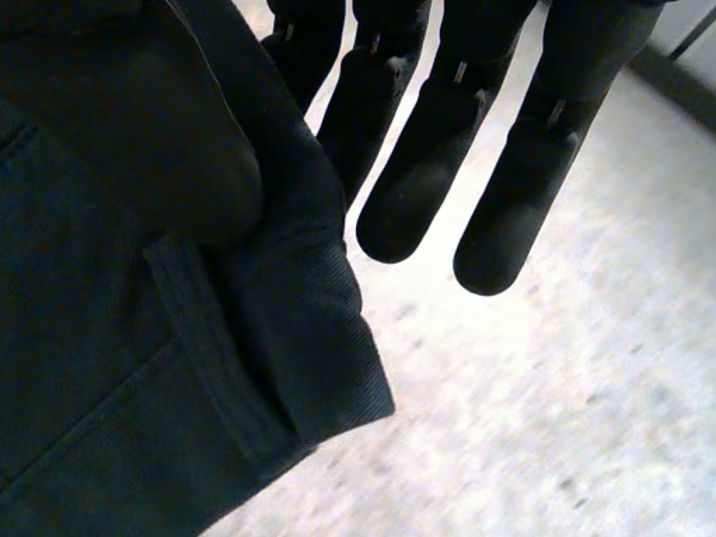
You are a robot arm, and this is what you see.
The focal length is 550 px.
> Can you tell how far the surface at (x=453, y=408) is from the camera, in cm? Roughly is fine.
About 64 centimeters
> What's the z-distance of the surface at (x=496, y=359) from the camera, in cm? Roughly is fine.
About 70 centimeters
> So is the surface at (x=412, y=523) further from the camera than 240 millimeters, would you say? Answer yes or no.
Yes
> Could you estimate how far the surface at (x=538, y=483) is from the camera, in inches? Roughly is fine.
About 25 inches
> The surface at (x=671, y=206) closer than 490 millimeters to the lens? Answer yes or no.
No
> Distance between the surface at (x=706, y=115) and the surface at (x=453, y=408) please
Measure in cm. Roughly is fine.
About 98 centimeters
